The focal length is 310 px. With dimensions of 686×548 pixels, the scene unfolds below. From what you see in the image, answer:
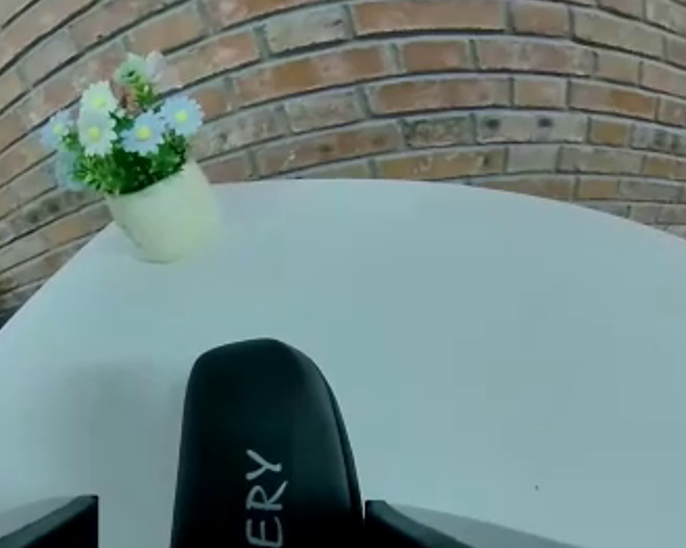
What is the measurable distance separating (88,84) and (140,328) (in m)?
0.44

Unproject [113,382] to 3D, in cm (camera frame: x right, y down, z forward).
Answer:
(-16.7, 7.6, 18.2)

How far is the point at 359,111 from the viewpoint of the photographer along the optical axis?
50.6 centimetres

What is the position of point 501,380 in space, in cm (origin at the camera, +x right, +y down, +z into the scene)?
(9.4, 5.6, 18.2)

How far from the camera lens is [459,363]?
0.629ft

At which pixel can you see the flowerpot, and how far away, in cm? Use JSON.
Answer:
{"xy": [163, 215], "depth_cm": 26.9}

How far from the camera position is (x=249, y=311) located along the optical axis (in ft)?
0.76

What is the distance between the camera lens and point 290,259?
276mm

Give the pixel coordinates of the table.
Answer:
(572, 340)

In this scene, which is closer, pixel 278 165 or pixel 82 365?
pixel 82 365

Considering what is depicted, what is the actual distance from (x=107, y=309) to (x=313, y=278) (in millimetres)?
203

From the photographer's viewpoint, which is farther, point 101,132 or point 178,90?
point 178,90

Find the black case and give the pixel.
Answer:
(257,536)

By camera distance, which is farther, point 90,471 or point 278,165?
point 278,165

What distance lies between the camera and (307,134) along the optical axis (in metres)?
0.51

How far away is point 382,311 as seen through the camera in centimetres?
22.5

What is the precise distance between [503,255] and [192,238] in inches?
10.87

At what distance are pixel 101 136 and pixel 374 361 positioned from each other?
24.4 centimetres

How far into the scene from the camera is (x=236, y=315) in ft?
0.75

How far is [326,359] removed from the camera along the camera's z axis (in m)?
0.20
